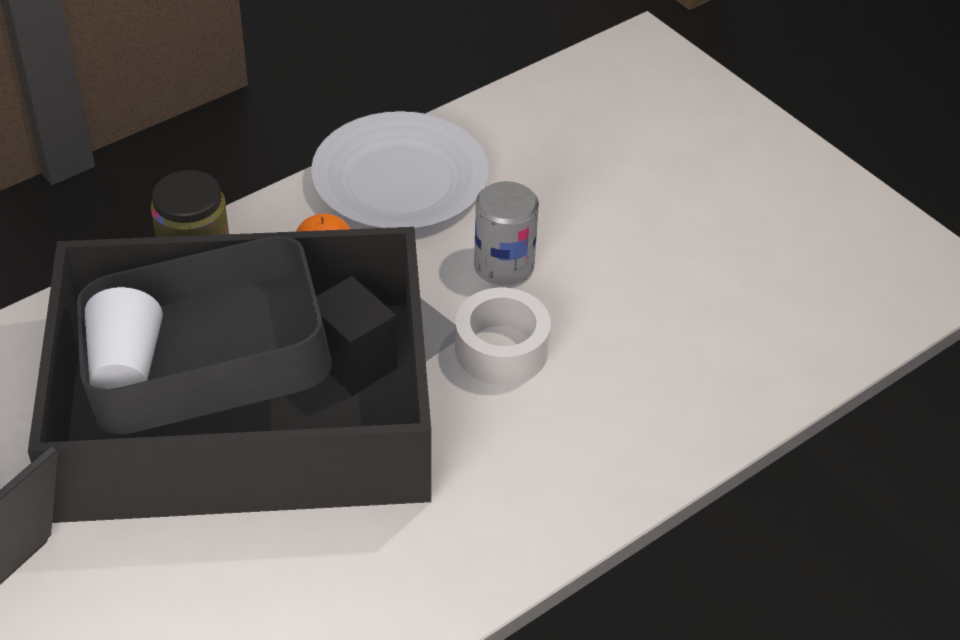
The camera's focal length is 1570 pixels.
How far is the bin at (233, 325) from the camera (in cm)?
168.6
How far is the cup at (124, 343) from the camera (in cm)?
171.6
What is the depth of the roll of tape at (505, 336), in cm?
177.0
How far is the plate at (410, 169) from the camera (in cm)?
199.8
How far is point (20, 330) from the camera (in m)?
1.825
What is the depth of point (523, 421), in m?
1.750
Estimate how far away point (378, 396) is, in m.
1.765
